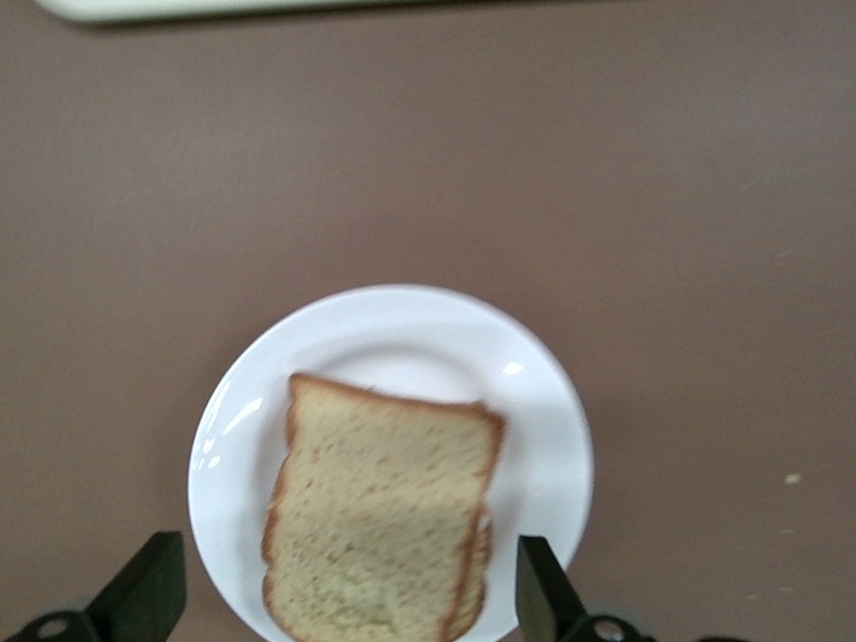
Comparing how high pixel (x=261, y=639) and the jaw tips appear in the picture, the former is lower.
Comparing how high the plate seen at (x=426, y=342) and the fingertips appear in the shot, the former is higher.
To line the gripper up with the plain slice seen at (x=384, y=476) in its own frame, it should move 0.7 centimetres right and 2.5 centimetres down.
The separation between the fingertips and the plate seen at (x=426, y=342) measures 17.0 centimetres.
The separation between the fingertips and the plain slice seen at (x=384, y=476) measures 13.2 centimetres.
